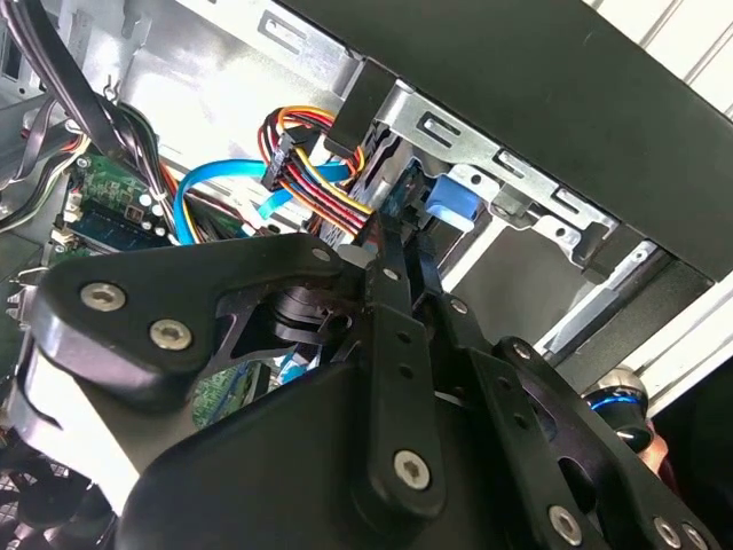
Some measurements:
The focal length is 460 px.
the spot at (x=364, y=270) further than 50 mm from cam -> yes
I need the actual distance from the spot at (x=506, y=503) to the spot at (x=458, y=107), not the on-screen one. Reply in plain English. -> They're about 92 mm apart.
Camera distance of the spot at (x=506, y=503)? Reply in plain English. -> The camera is 70 mm from the spot at (x=506, y=503).
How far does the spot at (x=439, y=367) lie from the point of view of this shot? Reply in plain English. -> Roughly 111 mm from the viewpoint.
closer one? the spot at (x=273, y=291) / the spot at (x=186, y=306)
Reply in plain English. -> Pretty sure it's the spot at (x=186, y=306).
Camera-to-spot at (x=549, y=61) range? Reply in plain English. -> I'd estimate 111 mm.
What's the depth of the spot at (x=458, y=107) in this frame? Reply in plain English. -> It's 117 mm away.
